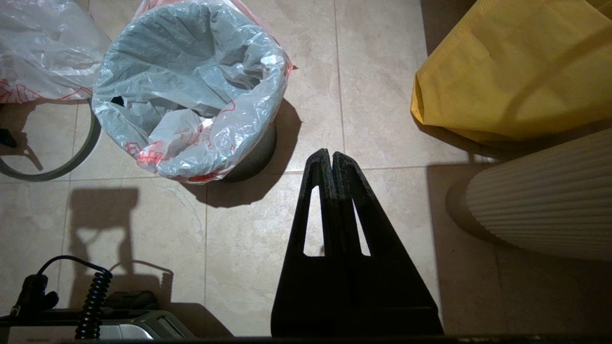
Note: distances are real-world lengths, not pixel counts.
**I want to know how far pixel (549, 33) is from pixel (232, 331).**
about 0.723 m

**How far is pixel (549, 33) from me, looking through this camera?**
about 0.386 m

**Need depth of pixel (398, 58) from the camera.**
about 0.717 m

